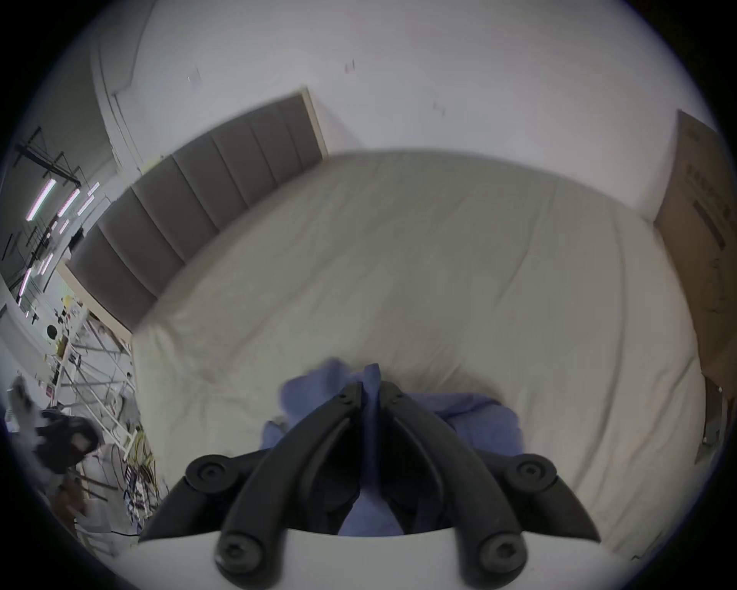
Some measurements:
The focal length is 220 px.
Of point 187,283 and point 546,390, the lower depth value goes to point 546,390.
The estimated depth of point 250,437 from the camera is 0.212 metres.
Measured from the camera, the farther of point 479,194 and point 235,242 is point 235,242.
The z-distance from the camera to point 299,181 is 0.761 metres.
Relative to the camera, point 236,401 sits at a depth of 0.247 metres.
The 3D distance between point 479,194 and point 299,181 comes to 0.659 metres.
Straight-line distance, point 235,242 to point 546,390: 0.744 metres.
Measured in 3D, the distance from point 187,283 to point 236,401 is 0.443 metres.
